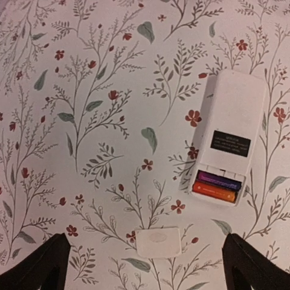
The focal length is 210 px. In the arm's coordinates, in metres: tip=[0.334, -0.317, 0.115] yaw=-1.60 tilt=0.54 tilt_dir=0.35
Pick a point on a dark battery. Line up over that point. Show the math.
Dark battery: at (218, 180)
Where the gripper would land: (170, 200)
Error right in the image ≈ 0.048 m
Error up in the image ≈ 0.022 m
Image right, in the arm's axes = (cos(yaw), sin(yaw)) = (cos(-1.60), sin(-1.60)) = (-0.029, -1.000)
Image up, in the arm's axes = (-sin(yaw), cos(yaw)) = (1.000, -0.029)
Move = error right × image right + error up × image up = 0.048 × (-0.029, -1.000) + 0.022 × (1.000, -0.029) = (0.021, -0.049) m
Target = tip + move = (0.334, -0.317) + (0.021, -0.049) = (0.355, -0.366) m
Distance to move = √(0.021² + (-0.049)²) = 0.053 m
Already lined up (within 0.02 m)? 0.053 ≥ 0.02, so no
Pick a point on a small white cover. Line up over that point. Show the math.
Small white cover: at (159, 242)
Where the gripper would land: (170, 200)
Error right in the image ≈ -0.010 m
Error up in the image ≈ -0.047 m
Image right, in the arm's axes = (cos(yaw), sin(yaw)) = (cos(-1.60), sin(-1.60)) = (-0.029, -1.000)
Image up, in the arm's axes = (-sin(yaw), cos(yaw)) = (1.000, -0.029)
Move = error right × image right + error up × image up = -0.010 × (-0.029, -1.000) + (-0.047) × (1.000, -0.029) = (-0.047, 0.011) m
Target = tip + move = (0.334, -0.317) + (-0.047, 0.011) = (0.287, -0.306) m
Distance to move = √((-0.047)² + 0.011²) = 0.048 m
Already lined up (within 0.02 m)? 0.048 ≥ 0.02, so no
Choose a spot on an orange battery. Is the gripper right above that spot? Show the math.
Orange battery: at (214, 191)
Where the gripper would land: (170, 200)
Error right in the image ≈ 0.045 m
Error up in the image ≈ 0.011 m
Image right, in the arm's axes = (cos(yaw), sin(yaw)) = (cos(-1.60), sin(-1.60)) = (-0.029, -1.000)
Image up, in the arm's axes = (-sin(yaw), cos(yaw)) = (1.000, -0.029)
Move = error right × image right + error up × image up = 0.045 × (-0.029, -1.000) + 0.011 × (1.000, -0.029) = (0.010, -0.045) m
Target = tip + move = (0.334, -0.317) + (0.010, -0.045) = (0.344, -0.362) m
Distance to move = √(0.010² + (-0.045)²) = 0.046 m
Lined up (within 0.02 m)? 0.046 ≥ 0.02, so no
